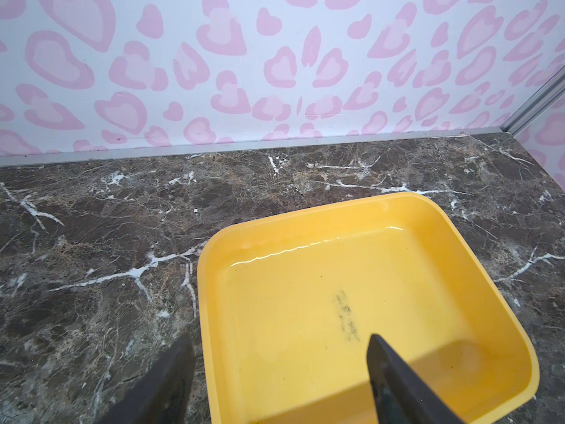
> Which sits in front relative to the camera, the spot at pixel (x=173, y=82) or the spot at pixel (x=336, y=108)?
the spot at pixel (x=173, y=82)
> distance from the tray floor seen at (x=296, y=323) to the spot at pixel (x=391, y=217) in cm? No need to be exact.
22 centimetres
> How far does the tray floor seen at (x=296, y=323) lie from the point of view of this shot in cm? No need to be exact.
31 centimetres
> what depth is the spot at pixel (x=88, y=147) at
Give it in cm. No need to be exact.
43 centimetres
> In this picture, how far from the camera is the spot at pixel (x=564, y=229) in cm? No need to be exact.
47 centimetres
